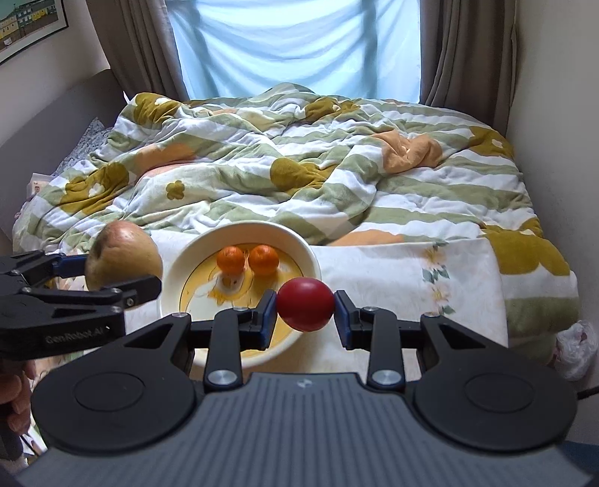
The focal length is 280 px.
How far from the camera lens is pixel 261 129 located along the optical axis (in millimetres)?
969

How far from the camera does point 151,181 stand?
0.79 meters

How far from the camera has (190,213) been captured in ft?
2.38

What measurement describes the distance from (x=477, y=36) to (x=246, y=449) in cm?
137.0

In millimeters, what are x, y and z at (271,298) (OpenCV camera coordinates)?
(-15, 31, 126)

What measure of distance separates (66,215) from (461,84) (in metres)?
1.71

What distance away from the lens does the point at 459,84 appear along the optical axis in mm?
987

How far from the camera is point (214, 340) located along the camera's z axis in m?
0.07

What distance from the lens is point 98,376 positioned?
0.152 feet

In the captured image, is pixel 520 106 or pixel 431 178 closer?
pixel 431 178

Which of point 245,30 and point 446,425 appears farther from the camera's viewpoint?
point 245,30

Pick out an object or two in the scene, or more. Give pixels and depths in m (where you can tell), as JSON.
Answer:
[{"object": "small red round fruit", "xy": [305, 304], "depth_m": 0.128}, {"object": "bowl", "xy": [195, 259], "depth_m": 0.355}, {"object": "rumpled striped quilt", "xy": [300, 169], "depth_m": 0.726}, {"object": "white plastic bag", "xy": [575, 348]}, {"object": "pale floral cloth", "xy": [393, 277], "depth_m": 0.325}]

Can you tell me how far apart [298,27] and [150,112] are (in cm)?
81.1

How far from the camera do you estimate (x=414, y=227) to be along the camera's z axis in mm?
568

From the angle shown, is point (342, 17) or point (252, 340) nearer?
point (252, 340)

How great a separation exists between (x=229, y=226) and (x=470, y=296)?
0.32 metres

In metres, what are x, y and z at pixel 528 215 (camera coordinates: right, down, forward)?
(0.571, -0.037, 0.536)

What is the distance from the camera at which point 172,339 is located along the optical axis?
0.236 ft
